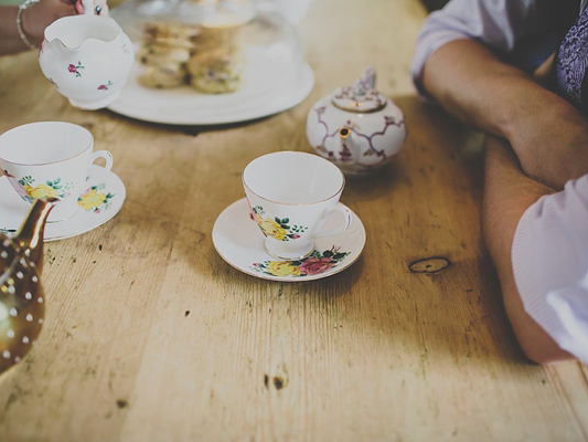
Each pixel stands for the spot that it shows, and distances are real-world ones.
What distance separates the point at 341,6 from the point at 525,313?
1298 millimetres

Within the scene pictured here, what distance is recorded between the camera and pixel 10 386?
43cm

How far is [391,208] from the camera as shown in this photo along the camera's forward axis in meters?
0.69

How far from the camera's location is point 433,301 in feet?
1.80

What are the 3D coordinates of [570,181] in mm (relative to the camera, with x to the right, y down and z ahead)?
(277, -39, 480)

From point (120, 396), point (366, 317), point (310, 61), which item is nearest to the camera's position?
point (120, 396)

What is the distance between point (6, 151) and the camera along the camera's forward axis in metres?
0.61

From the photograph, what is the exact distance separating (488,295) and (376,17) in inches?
44.2

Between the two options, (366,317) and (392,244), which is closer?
(366,317)

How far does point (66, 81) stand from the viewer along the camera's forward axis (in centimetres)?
64

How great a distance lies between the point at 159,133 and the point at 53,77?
22 cm

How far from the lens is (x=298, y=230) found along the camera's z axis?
21.6 inches

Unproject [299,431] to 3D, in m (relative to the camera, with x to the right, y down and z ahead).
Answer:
(0.00, 0.18, 0.41)

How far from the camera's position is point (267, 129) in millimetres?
874

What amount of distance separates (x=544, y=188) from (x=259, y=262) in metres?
0.36

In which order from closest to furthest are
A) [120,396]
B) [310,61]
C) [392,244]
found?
[120,396]
[392,244]
[310,61]

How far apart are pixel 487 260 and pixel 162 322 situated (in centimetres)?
40

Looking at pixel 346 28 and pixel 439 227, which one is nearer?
pixel 439 227

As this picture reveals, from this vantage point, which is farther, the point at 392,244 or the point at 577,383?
the point at 392,244

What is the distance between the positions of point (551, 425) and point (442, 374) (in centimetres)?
10

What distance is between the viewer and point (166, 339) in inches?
19.1

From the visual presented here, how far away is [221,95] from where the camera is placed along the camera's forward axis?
934 mm

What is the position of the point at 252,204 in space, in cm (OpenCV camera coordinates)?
(-5, -2, 56)
